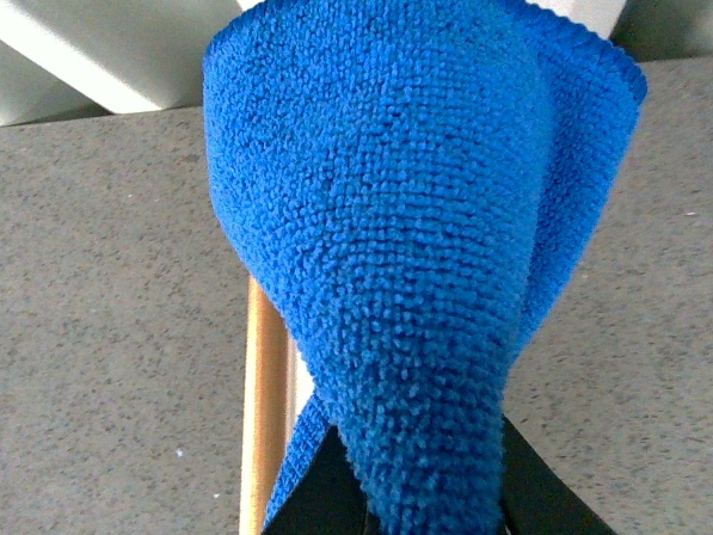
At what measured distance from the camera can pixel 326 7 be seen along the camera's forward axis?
0.306 ft

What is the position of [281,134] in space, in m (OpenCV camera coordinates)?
(-0.014, -0.025, 0.089)

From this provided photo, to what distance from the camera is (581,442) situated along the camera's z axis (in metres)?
0.269

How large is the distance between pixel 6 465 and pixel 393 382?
1.273ft

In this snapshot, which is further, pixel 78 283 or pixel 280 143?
pixel 78 283

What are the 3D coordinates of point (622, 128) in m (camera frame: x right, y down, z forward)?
(0.060, -0.031, 0.106)

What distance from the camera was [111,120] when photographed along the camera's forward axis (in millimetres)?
377

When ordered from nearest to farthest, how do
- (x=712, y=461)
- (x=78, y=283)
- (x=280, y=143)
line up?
(x=280, y=143) < (x=712, y=461) < (x=78, y=283)

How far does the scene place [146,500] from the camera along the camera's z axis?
12.16 inches

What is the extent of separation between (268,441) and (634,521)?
0.720 feet

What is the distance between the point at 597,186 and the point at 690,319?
222 mm

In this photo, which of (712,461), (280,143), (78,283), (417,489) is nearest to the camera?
(417,489)

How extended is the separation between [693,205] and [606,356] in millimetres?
107

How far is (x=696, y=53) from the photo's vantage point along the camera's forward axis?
1.026 ft

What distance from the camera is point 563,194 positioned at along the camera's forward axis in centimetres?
10.5

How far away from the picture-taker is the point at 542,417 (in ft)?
0.903

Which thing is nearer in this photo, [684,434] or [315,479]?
[315,479]

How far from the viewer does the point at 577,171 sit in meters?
0.105

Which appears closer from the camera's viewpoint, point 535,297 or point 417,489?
point 417,489

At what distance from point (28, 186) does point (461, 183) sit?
416 mm

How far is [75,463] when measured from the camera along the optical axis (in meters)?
0.324

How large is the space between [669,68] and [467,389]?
1.114 ft

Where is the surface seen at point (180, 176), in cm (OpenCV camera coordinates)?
(-13.0, -6.8, 35.5)
